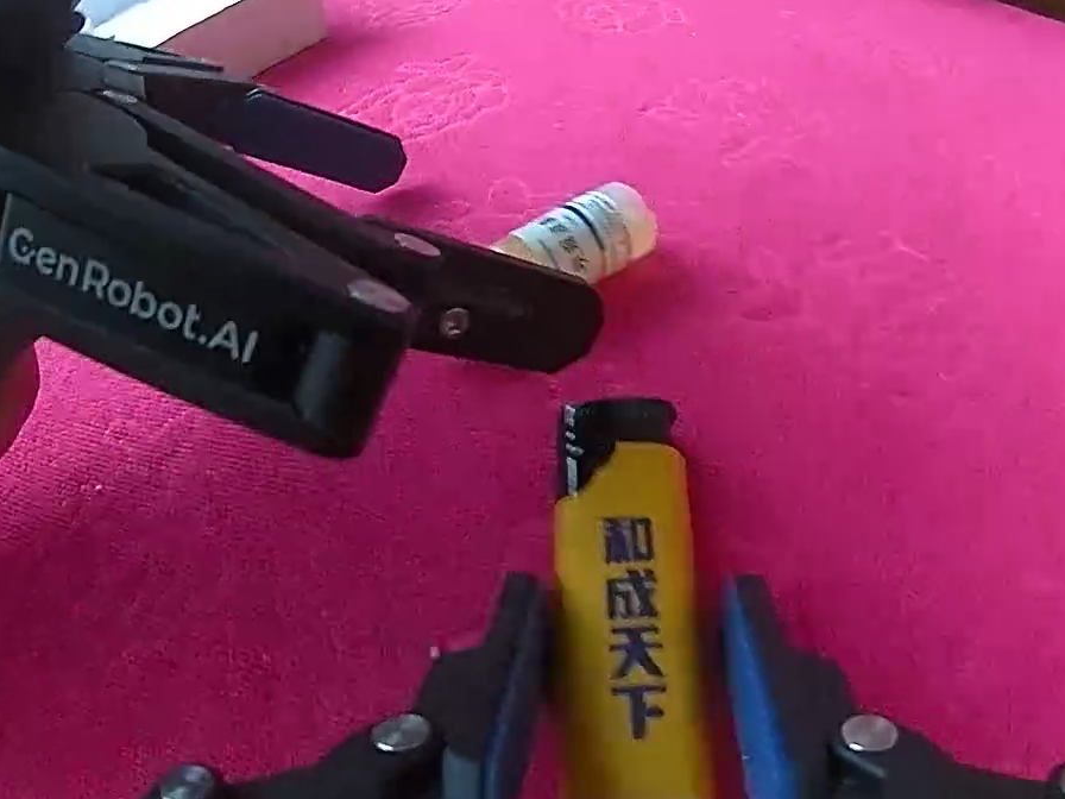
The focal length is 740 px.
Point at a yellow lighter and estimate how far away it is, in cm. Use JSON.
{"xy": [625, 536], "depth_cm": 12.1}
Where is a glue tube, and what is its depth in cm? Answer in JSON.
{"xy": [598, 231], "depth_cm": 17.0}
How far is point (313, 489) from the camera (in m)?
0.146
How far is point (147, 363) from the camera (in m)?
0.076
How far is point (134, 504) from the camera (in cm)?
14.1
